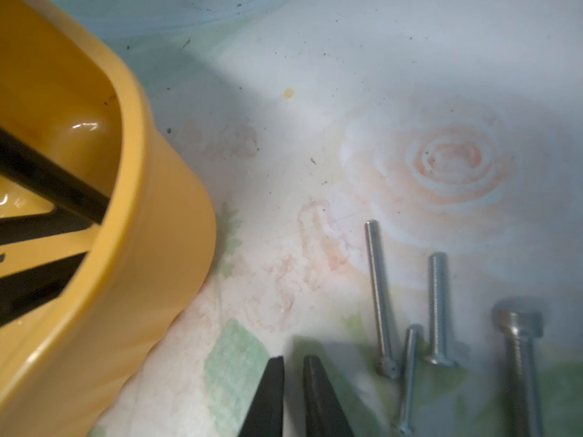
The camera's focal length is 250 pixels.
To get my fingers lined up with the screw at (386, 366), which way and how far do I move sideways (metres)? Tell me briefly.
0.037 meters right or so.
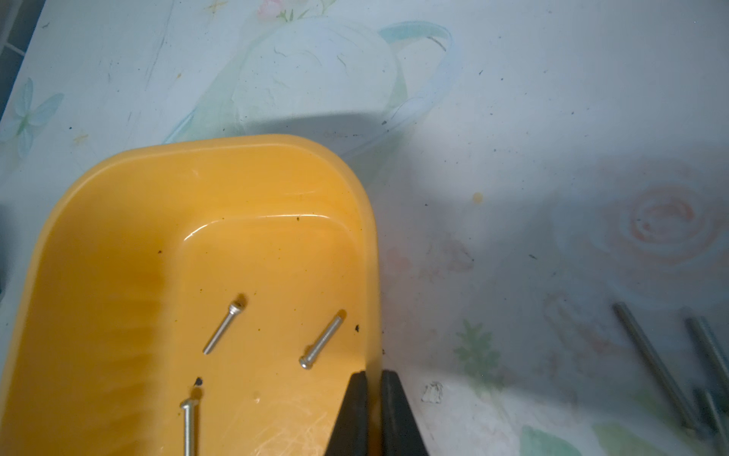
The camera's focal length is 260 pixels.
To get my fingers lined up with the screw at (307, 360), which way and how far do I move sideways (metres)? Tell me briefly.
0.035 meters left or so.
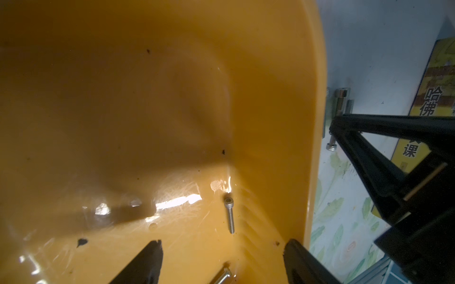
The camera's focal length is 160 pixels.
To get my fingers lined up with the thin silver-grey metal screw at (228, 200), which way and how far do I move sideways (metres)? Tell me briefly.
0.005 meters right or so.
